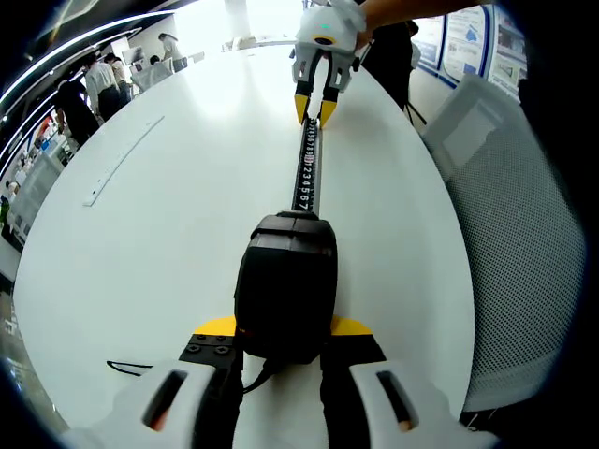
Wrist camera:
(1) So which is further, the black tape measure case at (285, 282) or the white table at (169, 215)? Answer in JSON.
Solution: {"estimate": "white table"}
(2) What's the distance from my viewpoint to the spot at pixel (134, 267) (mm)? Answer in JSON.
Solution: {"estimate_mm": 161}
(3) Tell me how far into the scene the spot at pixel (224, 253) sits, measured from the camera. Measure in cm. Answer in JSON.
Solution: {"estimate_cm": 17.1}
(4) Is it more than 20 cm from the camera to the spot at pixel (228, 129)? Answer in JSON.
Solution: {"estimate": true}
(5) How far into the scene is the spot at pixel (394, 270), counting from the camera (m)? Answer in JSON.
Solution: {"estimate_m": 0.158}
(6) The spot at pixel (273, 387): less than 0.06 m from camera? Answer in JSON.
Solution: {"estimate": false}
